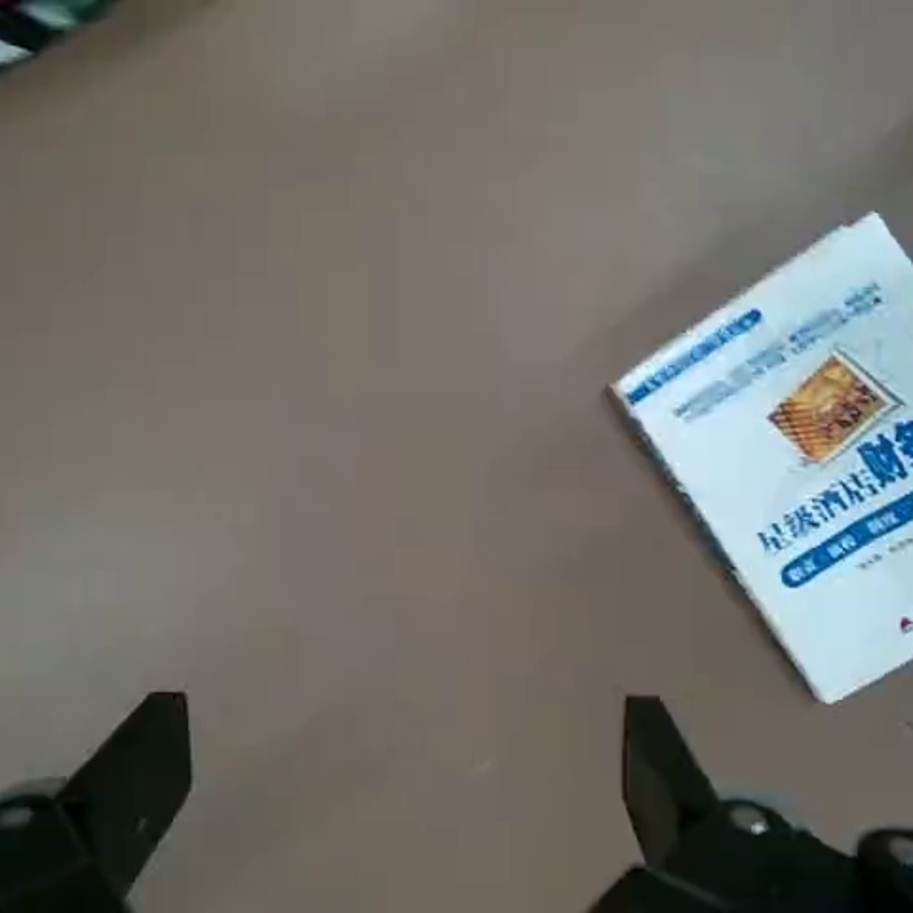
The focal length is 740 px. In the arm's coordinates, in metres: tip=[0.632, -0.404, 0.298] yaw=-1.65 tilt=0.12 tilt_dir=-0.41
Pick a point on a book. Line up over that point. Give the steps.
Book: pixel (872, 493)
Going straight down, the gripper lands at: (426, 541)
Offset right in the picture ≈ 0.261 m
Offset up in the picture ≈ 0.030 m
Picture right, in the arm's axes = (cos(yaw), sin(yaw)) = (cos(-1.65), sin(-1.65)) = (-0.079, -0.997)
Picture up, in the arm's axes = (-sin(yaw), cos(yaw)) = (0.997, -0.079)
Move = offset right · picture right + offset up · picture up = 0.261 · (-0.079, -0.997) + 0.030 · (0.997, -0.079) = (0.009, -0.263) m
Target = tip + move = (0.632, -0.404) + (0.009, -0.263) = (0.641, -0.667) m
Length of the move = √(0.009² + (-0.263)²) = 0.263 m
Already lined up (within 0.02 m)? 0.263 ≥ 0.02, so no
